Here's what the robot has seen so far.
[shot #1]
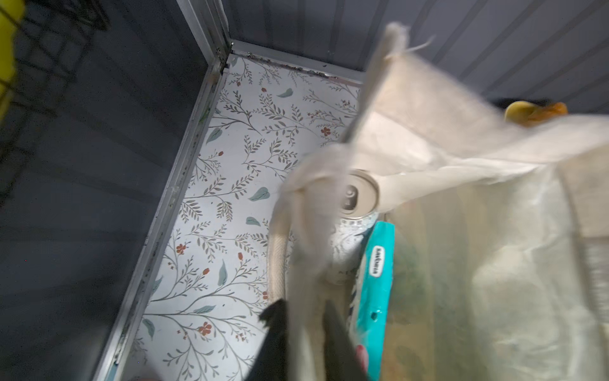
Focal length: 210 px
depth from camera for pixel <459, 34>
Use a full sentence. Seen from the camera, pixel <459, 34> lies at a depth of 30.3 cm.
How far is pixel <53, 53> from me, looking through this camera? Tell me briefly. Looking through the camera, pixel <53, 53> is about 18.2 cm away.
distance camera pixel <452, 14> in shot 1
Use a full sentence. Pixel <452, 14> in shot 1 appears at a camera distance of 28.2 cm.
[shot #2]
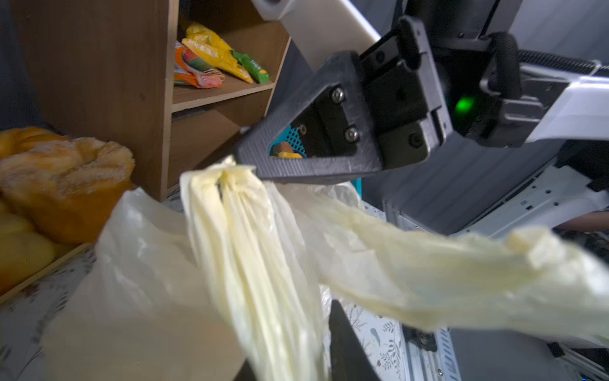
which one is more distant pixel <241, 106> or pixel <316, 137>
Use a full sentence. Comparing pixel <241, 106> with pixel <316, 137>, the object at greater depth is pixel <241, 106>.
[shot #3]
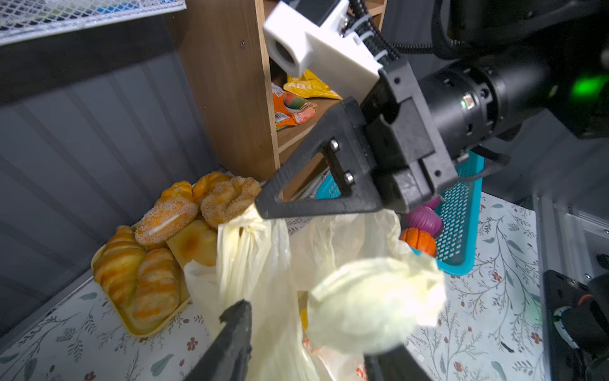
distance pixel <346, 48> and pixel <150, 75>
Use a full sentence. The real-world distance between pixel <346, 48> and pixel <150, 75> is approximately 42.4 cm.
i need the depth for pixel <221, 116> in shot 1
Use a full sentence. Along the camera's viewing axis, pixel <221, 116> in shot 1 is 34.8 cm out.
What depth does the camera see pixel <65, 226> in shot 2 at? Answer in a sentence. The distance between the camera and pixel <65, 226> in shot 2 comes out to 25.2 cm.
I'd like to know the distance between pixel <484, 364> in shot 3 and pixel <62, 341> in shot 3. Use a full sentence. The straight-line distance between pixel <484, 364> in shot 3 and pixel <62, 341> in shot 3 is 66.0 cm.
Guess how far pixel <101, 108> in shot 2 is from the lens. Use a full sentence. Seen from the camera, pixel <101, 108> in shot 2 lies at a depth of 31.5 cm.
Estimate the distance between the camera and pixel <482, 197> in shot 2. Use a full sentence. Pixel <482, 197> in shot 2 lies at roughly 65.7 cm from the camera.
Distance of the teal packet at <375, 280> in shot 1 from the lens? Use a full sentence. From where the picture was taken, the teal packet at <375, 280> in shot 1 is about 17.7 cm away.
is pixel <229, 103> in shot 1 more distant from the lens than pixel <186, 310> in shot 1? Yes.
